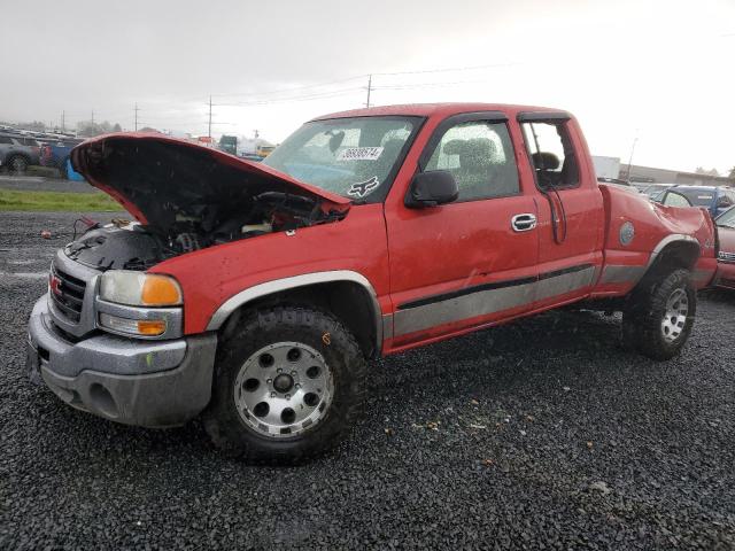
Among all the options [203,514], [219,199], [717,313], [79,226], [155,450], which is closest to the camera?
[203,514]

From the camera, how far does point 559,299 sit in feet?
12.8

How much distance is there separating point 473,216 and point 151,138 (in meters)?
1.83

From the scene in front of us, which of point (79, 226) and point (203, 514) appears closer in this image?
point (203, 514)

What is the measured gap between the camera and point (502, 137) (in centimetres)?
360

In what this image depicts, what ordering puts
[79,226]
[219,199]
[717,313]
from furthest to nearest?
[79,226]
[717,313]
[219,199]

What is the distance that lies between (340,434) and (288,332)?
2.04 feet

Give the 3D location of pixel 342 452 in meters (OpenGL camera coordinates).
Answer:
(-0.13, -0.95, -2.84)

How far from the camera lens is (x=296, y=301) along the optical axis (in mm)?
2742

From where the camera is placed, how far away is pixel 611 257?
415 cm

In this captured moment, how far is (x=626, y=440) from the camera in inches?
125

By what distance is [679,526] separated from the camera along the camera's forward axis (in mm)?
2418

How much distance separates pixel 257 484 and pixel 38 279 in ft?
15.1

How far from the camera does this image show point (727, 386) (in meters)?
4.16

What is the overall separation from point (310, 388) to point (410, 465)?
2.15ft

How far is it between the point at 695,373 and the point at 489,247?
2.45 m

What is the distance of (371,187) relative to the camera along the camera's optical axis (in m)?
3.01

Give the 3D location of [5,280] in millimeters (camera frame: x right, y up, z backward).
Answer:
(-3877, -55, -5684)

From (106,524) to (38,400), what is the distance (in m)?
1.33

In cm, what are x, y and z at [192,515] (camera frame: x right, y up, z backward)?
(-75, -102, -226)

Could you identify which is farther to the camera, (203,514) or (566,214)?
(566,214)

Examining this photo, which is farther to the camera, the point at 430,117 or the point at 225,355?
the point at 430,117

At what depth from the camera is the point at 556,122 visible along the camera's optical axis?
4.06 m
